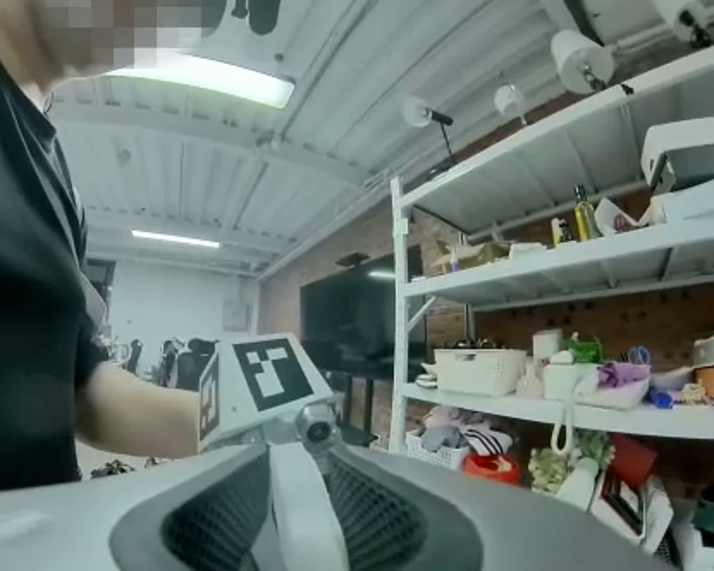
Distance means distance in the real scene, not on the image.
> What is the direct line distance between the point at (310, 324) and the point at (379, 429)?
107.0 cm
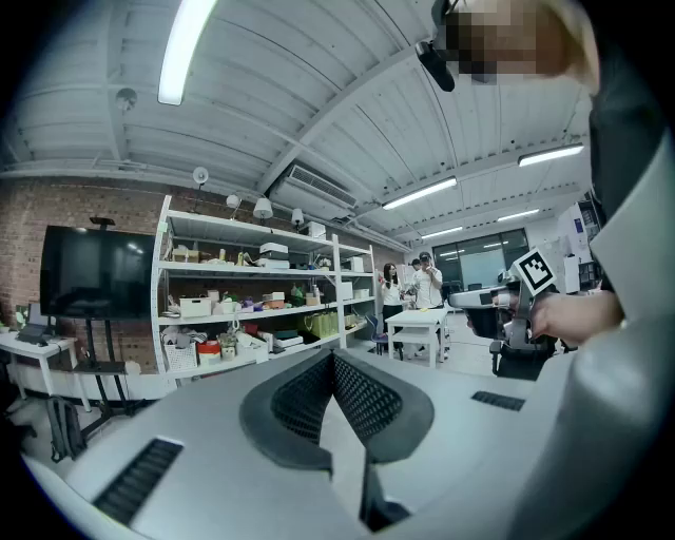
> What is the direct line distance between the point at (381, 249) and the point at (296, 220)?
331.8 cm
